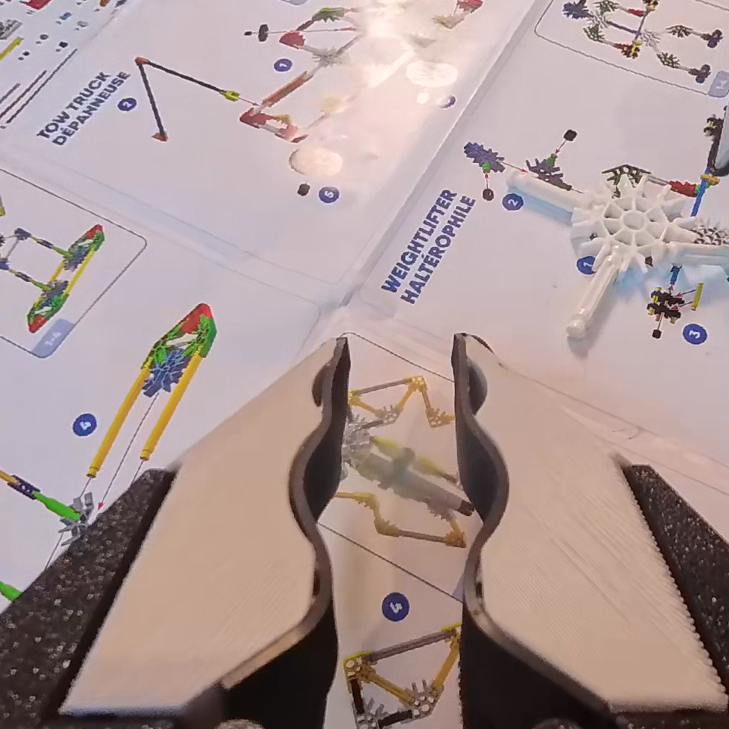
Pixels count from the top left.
What's the depth to the large printed instruction sheet at column 237, row 195?
Its depth is about 0.217 meters.

The spot at pixel column 313, row 145 is how far from the camera?
0.224 meters, roughly.

I want to know how far the large printed instruction sheet at column 237, row 195 is from the spot at pixel column 203, row 485.
About 0.146 meters, straight-line.

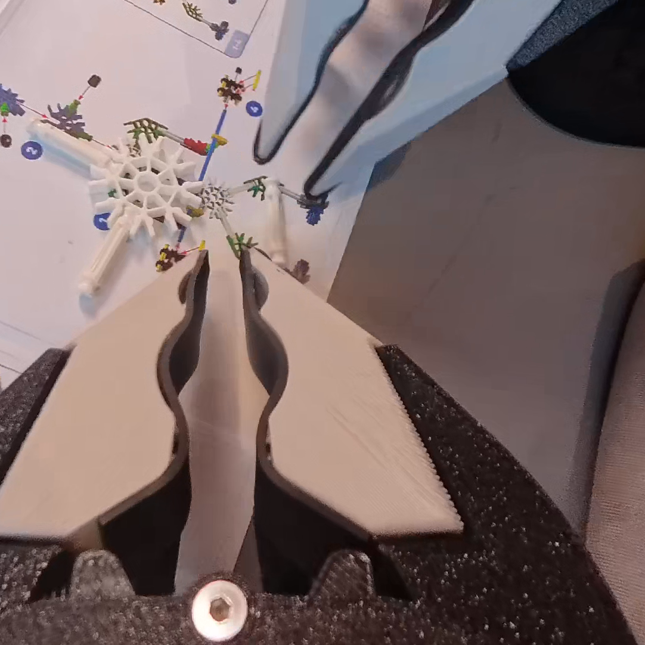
What's the depth to the brown worktop at column 485, row 230?
Its depth is about 0.213 meters.

The spot at pixel column 560, row 241 is how far from the camera?
0.228 meters, roughly.

I want to know how far the brown worktop at column 485, row 230 is from the white snowflake connector at column 145, row 187.
About 0.139 meters, straight-line.

